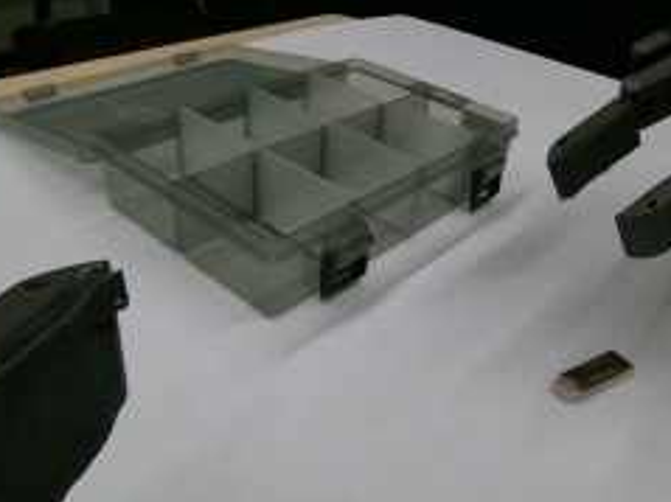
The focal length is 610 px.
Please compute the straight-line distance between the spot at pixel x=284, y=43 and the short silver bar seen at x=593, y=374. 17.4 inches
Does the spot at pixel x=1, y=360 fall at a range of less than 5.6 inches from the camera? Yes
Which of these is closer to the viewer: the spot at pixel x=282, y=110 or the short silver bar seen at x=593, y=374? The short silver bar seen at x=593, y=374
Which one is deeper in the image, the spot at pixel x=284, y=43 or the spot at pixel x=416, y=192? The spot at pixel x=284, y=43
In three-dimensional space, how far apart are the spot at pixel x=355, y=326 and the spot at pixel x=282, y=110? 5.8 inches
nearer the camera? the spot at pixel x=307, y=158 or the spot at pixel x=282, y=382 The spot at pixel x=282, y=382
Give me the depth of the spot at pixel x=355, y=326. 10.2 inches
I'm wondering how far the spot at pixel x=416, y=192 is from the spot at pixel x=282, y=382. 4.8 inches
